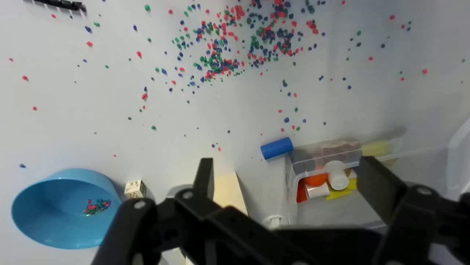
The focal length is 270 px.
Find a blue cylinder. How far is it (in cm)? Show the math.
Position in the image: (278, 147)
Edge pixels: (262, 153), (291, 142)
Size in the image = √((291 - 262)² + (153 - 142)²) = 31 px
Physical size ≈ 6.4 cm
Distance from the camera = focal length × physical size / size in the image = 270 × 6.4 / 31 = 55.7 cm
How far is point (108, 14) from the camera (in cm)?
38.4
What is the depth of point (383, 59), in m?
0.504
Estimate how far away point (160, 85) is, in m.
0.453
